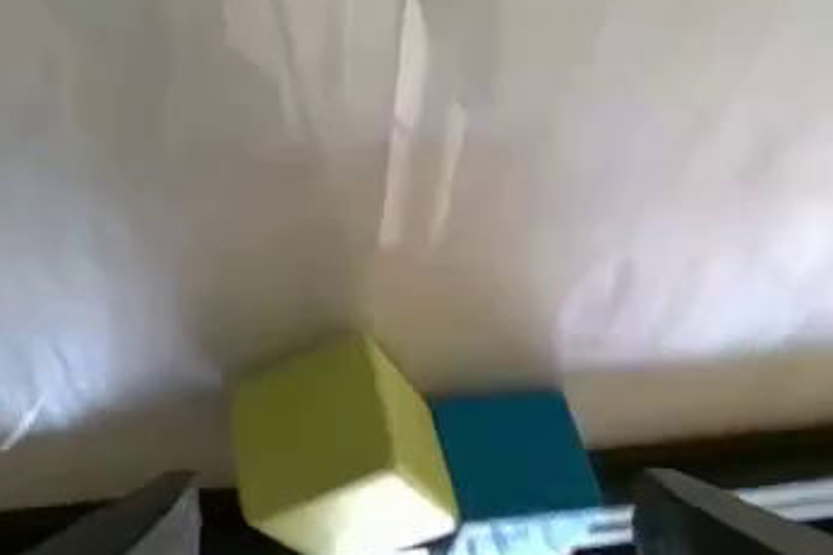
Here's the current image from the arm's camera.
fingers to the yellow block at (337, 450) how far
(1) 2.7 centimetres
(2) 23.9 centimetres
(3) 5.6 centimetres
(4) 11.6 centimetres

(1)

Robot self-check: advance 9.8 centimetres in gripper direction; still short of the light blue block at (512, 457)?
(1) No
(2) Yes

(1)

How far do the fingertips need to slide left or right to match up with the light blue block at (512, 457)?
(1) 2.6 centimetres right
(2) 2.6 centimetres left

(1)

